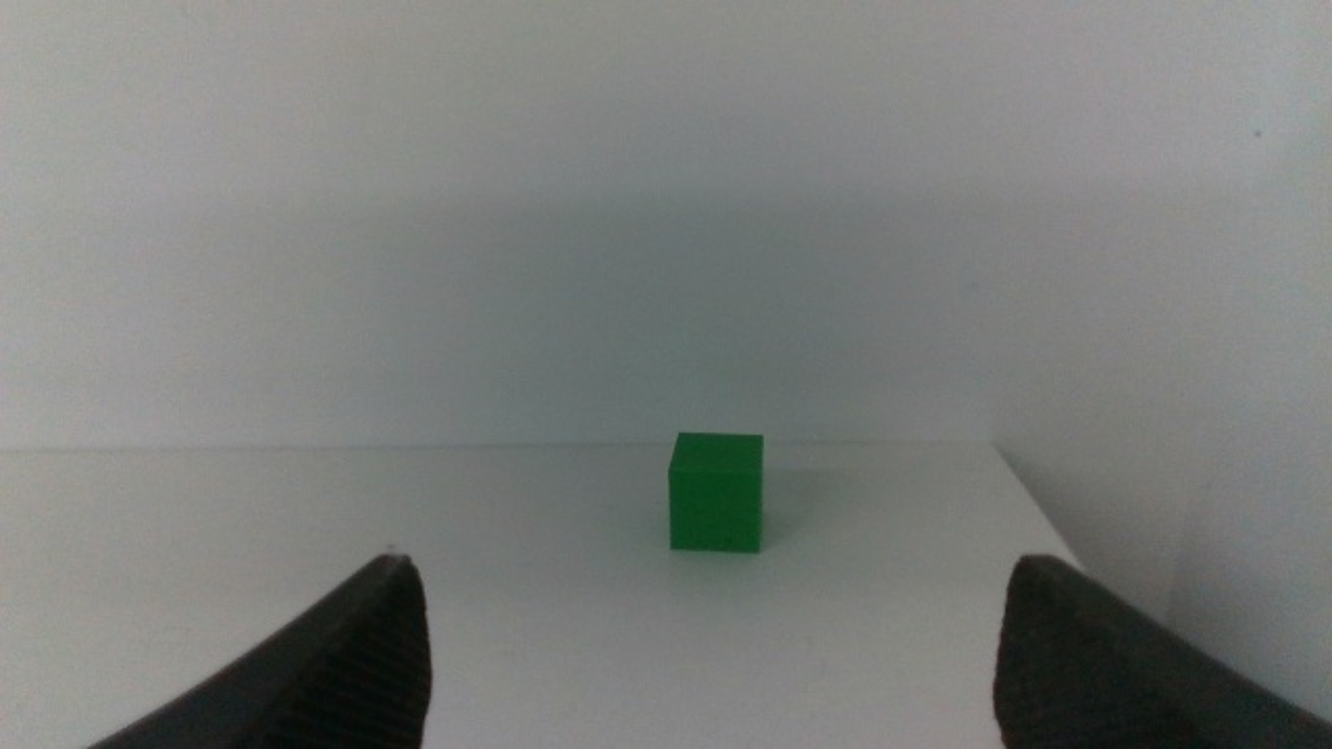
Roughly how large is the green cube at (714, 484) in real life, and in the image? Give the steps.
Physical span: about 6.8 cm
Opposite edges: (713, 549), (716, 435)
Span in pixels = sqrt((716 - 713)^2 + (549 - 435)^2) = 114 px
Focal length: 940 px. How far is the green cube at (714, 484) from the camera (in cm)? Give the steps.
Distance from the camera = focal length * physical span / span in pixels = 940 * 6.8 / 114 = 56.1 cm
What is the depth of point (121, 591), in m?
0.507
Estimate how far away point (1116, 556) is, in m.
0.709
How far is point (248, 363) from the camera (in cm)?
64.6
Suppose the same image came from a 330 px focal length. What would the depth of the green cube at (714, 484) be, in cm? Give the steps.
Distance from the camera = focal length * physical span / span in pixels = 330 * 6.8 / 114 = 19.7 cm
